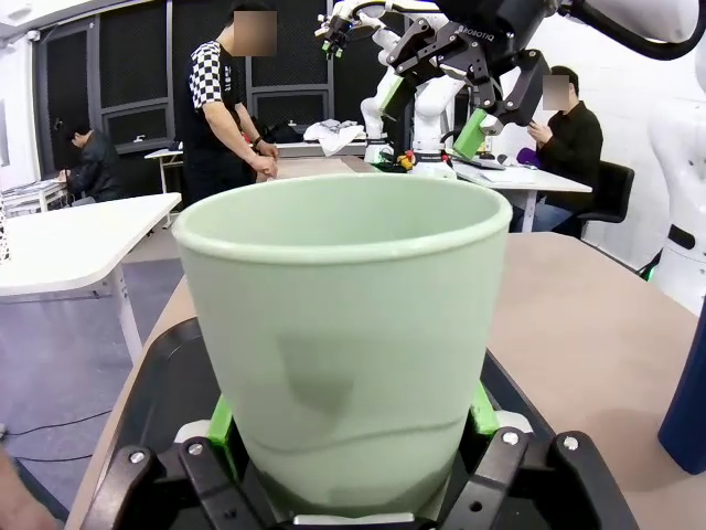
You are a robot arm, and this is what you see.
Input: Can you tell how far the spot at pixel column 68, row 494 is from the camera? Answer in m. Number only.
Output: 0.94
Input: I want to know how far the spot at pixel column 595, row 173 is from the camera. Answer in m. Number only.
Output: 2.11
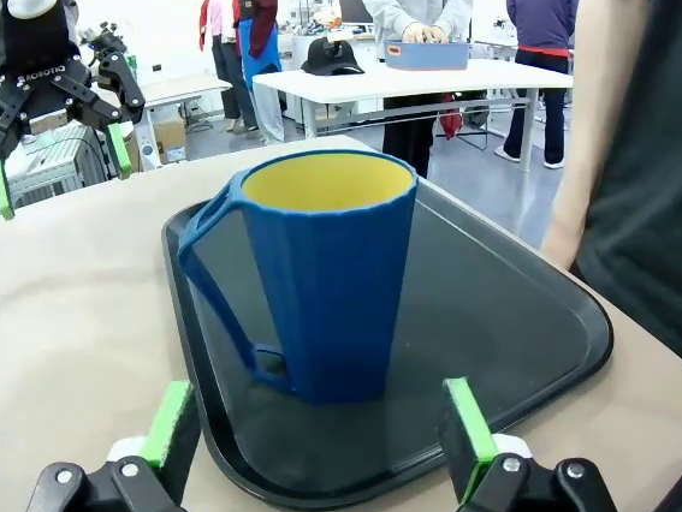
Input: Can you tell how far the mug at column 325, row 280 is from the camera? Answer in m. Number only.
Output: 0.17
Input: I want to know how far the spot at pixel column 440, row 248 is from the camera. Answer in m. Number only.
Output: 0.36
